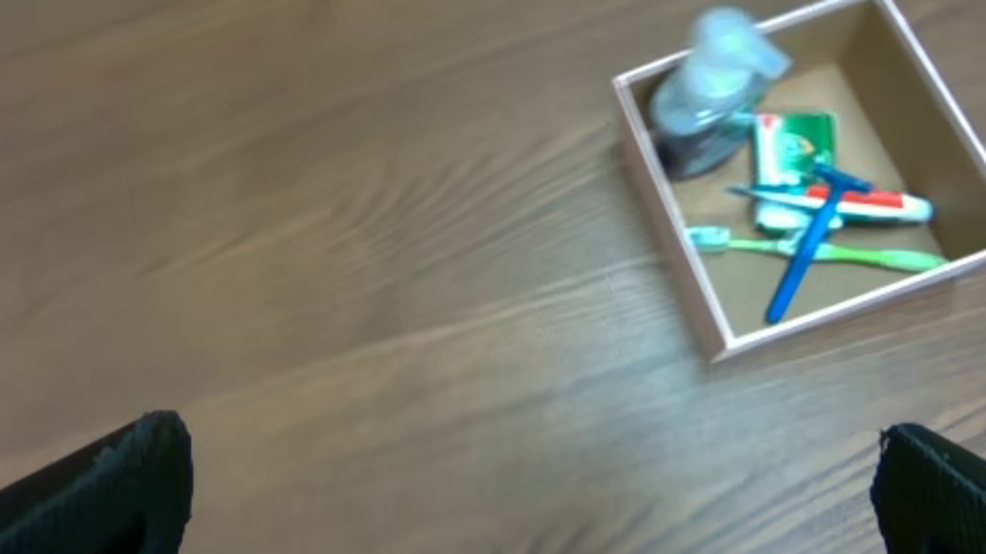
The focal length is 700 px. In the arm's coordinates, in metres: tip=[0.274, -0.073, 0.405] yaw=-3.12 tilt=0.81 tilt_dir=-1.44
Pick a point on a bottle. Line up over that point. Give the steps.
Bottle: at (705, 93)
Going straight down, the gripper lands at: (603, 451)
Offset right in the image ~ 0.069 m
Offset up in the image ~ 0.204 m
Image right, in the arm's axes = (cos(yaw), sin(yaw)) = (cos(-3.12), sin(-3.12)) = (-1.000, -0.022)
Image up, in the arm's axes = (-sin(yaw), cos(yaw)) = (0.022, -1.000)
Move = offset right * image right + offset up * image up = 0.069 * (-1.000, -0.022) + 0.204 * (0.022, -1.000) = (-0.065, -0.206) m
New position = tip + move = (0.274, -0.073) + (-0.065, -0.206) = (0.209, -0.279) m
Length of the move = sqrt((-0.065)**2 + (-0.206)**2) = 0.216 m
Lined up before moving (within 0.02 m)? 0.216 >= 0.02, so no
